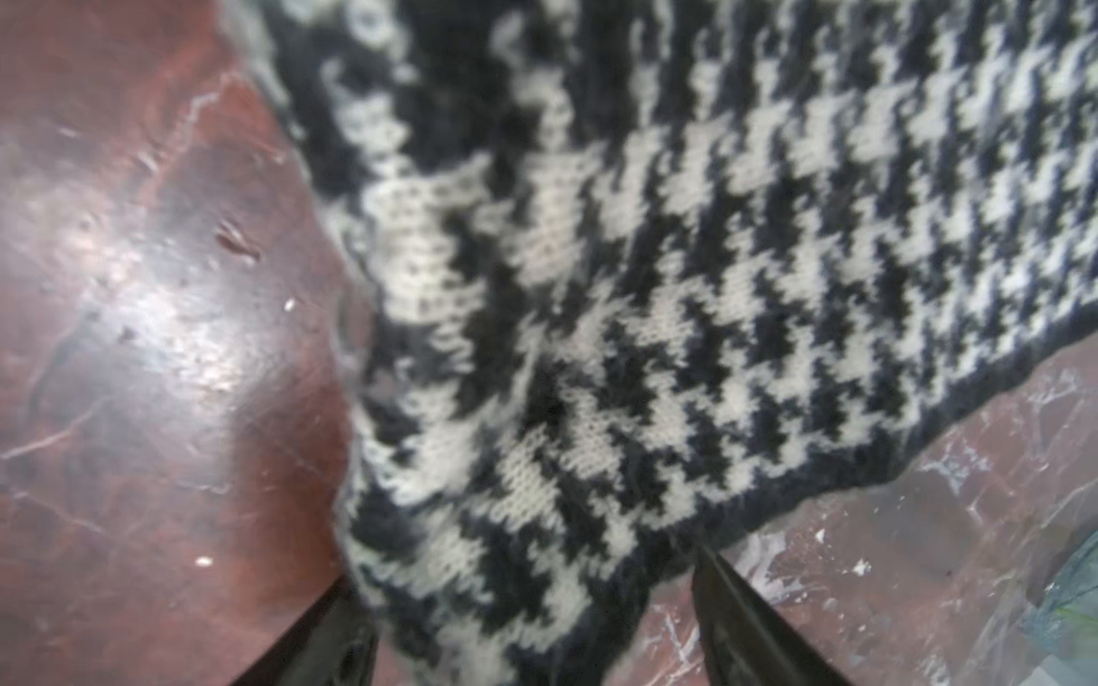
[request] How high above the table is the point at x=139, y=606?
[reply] Approx. 0.0 inches
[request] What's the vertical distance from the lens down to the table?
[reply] Approx. 3.3 inches
